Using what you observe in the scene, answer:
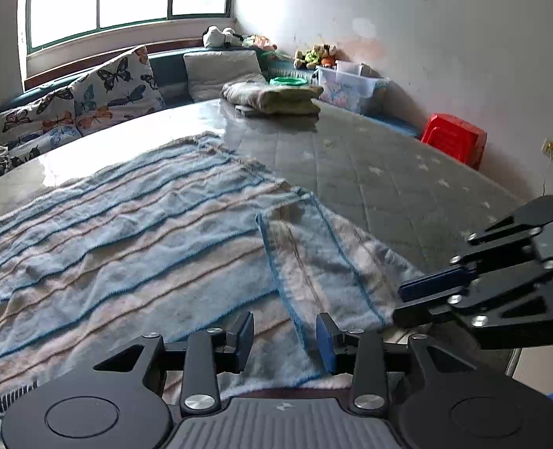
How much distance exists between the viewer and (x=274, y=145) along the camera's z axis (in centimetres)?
42.0

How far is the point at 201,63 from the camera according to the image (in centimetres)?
178.1

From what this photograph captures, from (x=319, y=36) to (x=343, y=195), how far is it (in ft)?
7.03

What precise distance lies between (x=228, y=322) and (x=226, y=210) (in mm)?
125

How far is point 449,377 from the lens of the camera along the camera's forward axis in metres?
0.06

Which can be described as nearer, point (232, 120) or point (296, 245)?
point (296, 245)

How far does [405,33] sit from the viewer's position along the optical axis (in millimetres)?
1421

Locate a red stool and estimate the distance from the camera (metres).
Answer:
(455, 136), 1.187 metres

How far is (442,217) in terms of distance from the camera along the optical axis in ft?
1.00

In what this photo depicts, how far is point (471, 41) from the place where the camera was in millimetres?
1131

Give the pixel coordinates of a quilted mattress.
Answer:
(381, 169)

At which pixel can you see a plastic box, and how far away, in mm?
[347, 87], 1633 mm

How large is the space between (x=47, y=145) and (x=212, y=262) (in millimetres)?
1602

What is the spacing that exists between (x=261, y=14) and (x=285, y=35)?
426mm

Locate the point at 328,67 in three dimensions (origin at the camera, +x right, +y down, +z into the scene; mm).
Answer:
(345, -1088, 1779)

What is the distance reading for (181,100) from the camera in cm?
181.5

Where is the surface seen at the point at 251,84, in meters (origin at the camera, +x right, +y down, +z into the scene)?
(-0.058, -0.326, 0.618)

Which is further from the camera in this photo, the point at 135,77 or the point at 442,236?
the point at 135,77

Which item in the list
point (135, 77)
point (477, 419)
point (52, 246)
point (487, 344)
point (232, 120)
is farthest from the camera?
point (135, 77)

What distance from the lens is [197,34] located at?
2277 millimetres
